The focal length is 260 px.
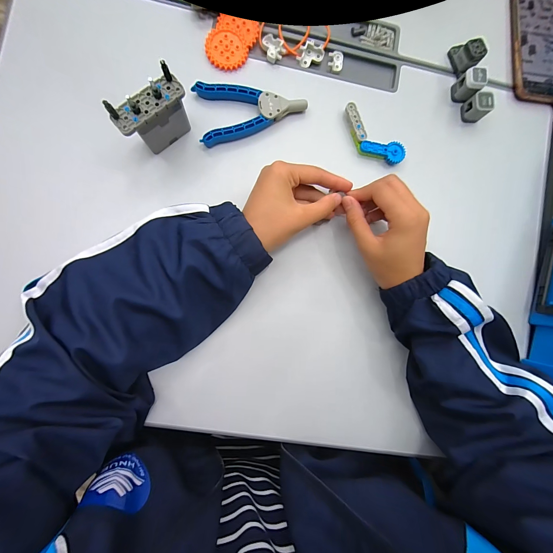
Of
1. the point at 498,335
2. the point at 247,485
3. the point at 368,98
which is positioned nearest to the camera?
the point at 247,485

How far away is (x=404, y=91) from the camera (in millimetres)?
341

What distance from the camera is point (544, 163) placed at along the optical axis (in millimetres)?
354

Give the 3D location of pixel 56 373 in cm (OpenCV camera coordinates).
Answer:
(-17.9, 7.9, 21.2)

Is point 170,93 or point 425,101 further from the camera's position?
point 425,101

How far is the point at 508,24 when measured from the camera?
1.189 ft

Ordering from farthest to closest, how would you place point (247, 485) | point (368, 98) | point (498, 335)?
point (368, 98) > point (498, 335) > point (247, 485)

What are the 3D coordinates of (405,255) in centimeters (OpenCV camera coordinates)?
(12.8, -2.1, 25.9)

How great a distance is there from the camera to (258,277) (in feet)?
1.025

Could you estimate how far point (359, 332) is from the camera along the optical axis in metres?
0.319

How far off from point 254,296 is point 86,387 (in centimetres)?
17.7

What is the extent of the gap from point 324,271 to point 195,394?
0.206 metres

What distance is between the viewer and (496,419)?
9.80 inches

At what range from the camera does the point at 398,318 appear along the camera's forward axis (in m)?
0.284

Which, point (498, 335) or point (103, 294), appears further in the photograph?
point (498, 335)

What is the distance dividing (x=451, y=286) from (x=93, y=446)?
1.162 ft

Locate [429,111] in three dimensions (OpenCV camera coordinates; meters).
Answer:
(0.202, -0.218, 0.345)

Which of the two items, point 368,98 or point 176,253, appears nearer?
point 176,253

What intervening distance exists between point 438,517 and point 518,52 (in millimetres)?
553

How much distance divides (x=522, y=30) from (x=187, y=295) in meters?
0.555

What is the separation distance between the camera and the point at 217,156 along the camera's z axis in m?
0.314

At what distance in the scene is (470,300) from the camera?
0.820 feet
